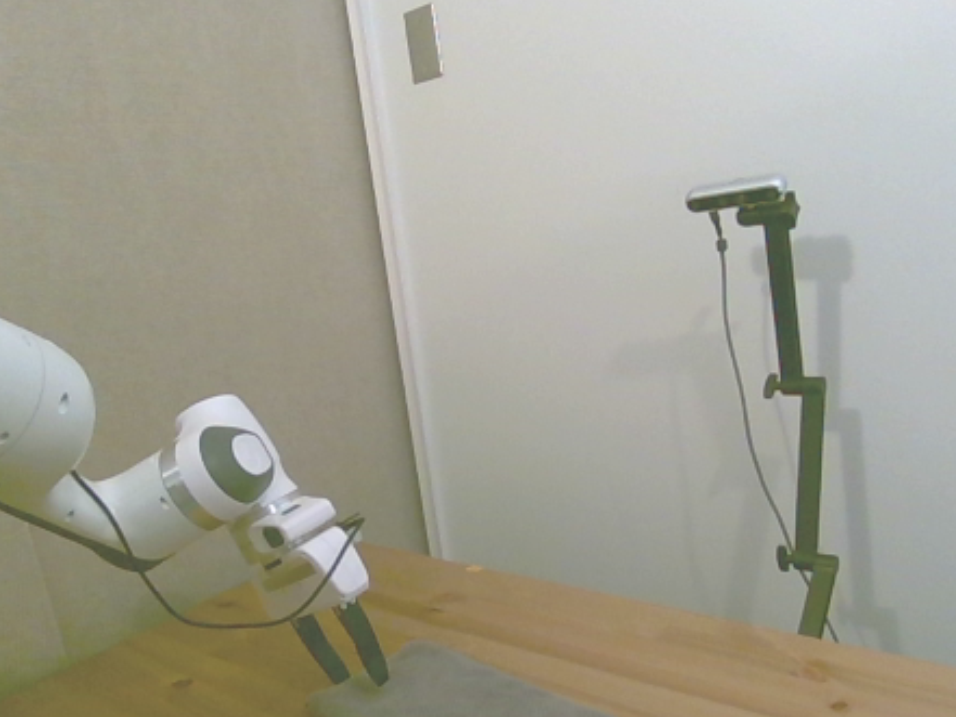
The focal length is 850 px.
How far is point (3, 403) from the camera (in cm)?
57.3
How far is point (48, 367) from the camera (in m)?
0.605
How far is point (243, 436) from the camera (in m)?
0.844
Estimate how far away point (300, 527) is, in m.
0.856
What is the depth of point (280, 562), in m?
0.905
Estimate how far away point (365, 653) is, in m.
0.894
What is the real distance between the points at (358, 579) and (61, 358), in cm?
36.1
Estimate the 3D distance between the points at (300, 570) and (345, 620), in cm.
7.2
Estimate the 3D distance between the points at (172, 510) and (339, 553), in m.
0.166
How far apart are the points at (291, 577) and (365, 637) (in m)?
0.105
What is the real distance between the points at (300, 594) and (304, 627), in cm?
6.3
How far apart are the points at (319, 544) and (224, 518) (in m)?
0.096
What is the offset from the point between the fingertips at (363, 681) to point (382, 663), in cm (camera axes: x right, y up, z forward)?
2.5, 2.8, -3.6
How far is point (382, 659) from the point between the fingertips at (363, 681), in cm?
5.4
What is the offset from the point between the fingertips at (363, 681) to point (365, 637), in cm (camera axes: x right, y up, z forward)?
0.8, 5.8, -4.5
